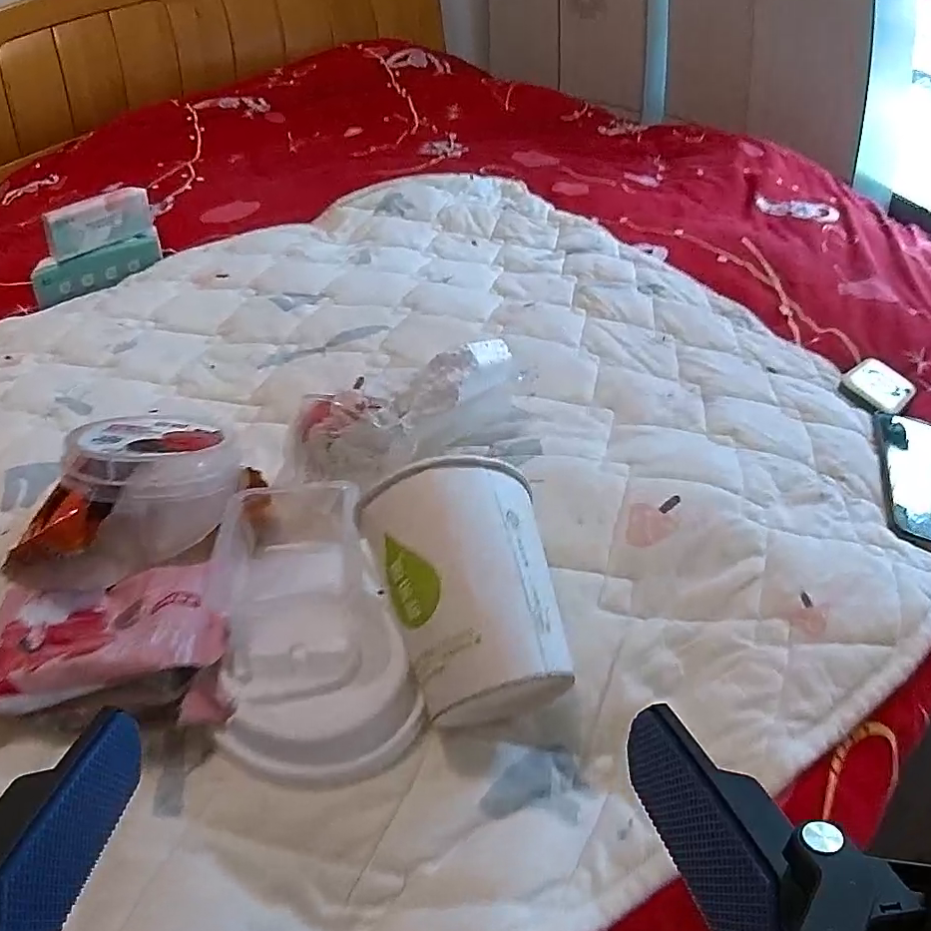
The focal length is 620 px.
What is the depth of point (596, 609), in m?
0.25
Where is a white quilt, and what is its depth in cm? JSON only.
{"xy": [631, 420], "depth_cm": 35.4}
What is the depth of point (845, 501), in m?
0.29
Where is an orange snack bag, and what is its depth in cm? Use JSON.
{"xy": [62, 526], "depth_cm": 24.9}
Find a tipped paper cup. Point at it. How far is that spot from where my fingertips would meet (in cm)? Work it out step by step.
Where the fingertips would meet: pixel (383, 709), depth ≈ 12.9 cm
Tipped paper cup: pixel (470, 591), depth ≈ 19.8 cm
Ahead = object depth - fingertip depth = 19.8 - 12.9 = 6.9 cm
Right of the fingertips ≈ 2.9 cm
Down from the fingertips ≈ -2.0 cm
Total distance = sqrt(ahead^2 + right^2 + down^2) = sqrt(6.9^2 + 2.9^2 + (-2.0)^2) = 7.7 cm
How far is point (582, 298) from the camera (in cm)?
48.8
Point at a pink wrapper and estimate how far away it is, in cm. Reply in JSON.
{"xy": [100, 645], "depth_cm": 22.5}
